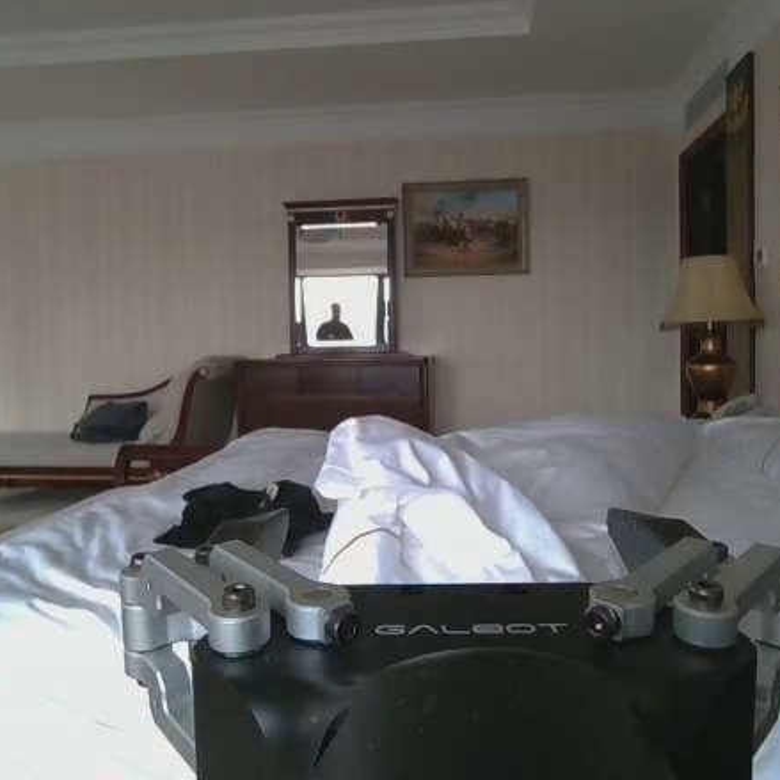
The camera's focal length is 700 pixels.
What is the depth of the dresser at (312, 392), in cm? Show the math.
Actual span ≈ 115.0 cm
Edges: (237, 394), (429, 391)
Span in the image = sqrt((429 - 237)^2 + (394 - 391)^2) = 192 px
Distance from the camera = focal length * actual span / span in the image = 700 * 115.0 / 192 = 419.3 cm
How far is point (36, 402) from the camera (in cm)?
482.5
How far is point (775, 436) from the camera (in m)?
2.06
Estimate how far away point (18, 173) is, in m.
4.79
